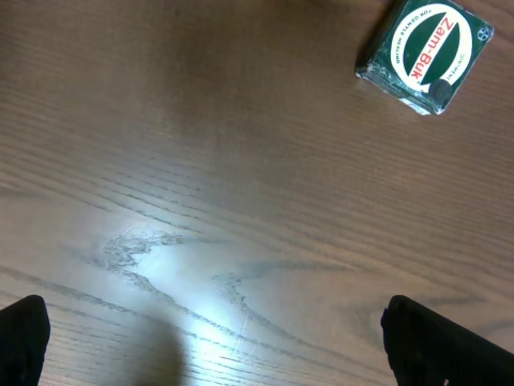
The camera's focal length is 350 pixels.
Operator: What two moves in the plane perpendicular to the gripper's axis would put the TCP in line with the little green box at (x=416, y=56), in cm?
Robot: To center the little green box at (x=416, y=56) on the tool axis, the gripper moves 13.4 cm right and 5.4 cm up.
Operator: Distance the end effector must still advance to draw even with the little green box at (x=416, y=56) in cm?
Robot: The little green box at (x=416, y=56) lies ahead of the gripper tips, along the gripper axis, by 17.1 cm.
